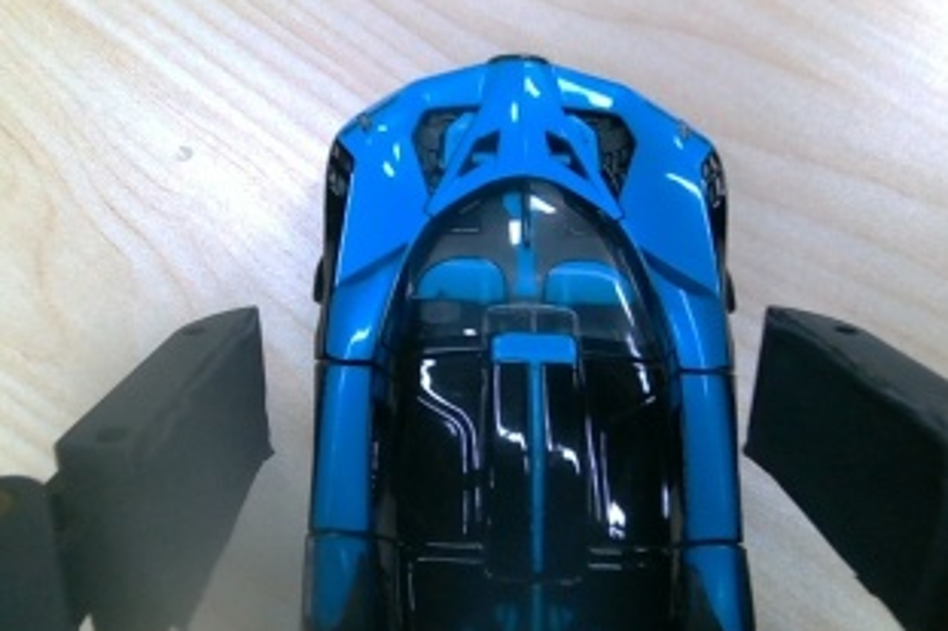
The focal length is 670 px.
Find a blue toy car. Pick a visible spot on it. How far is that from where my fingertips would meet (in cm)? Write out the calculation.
Where the fingertips would meet: pixel (502, 343), depth: about 11.2 cm
Blue toy car: pixel (525, 541), depth: about 7.2 cm
Forward = object depth - fingertip depth = 7.2 - 11.2 = -4.0 cm
Right of the fingertips: about -0.1 cm
Down from the fingertips: about 1.9 cm
Total distance = sqrt(forward^2 + right^2 + down^2) = sqrt((-4.0)^2 + (-0.1)^2 + 1.9^2) = 4.4 cm
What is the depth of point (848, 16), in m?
0.146
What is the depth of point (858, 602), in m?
0.112
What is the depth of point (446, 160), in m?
0.115
